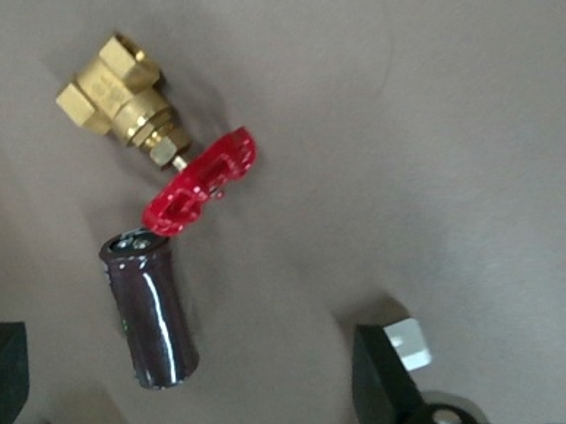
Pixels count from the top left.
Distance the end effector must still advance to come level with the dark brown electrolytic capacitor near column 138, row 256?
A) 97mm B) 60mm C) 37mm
B) 60mm
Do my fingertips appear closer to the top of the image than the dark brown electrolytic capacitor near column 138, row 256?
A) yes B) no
B) no
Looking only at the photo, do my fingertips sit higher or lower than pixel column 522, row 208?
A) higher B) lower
B) lower
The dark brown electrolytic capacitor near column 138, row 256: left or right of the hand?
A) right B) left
B) left
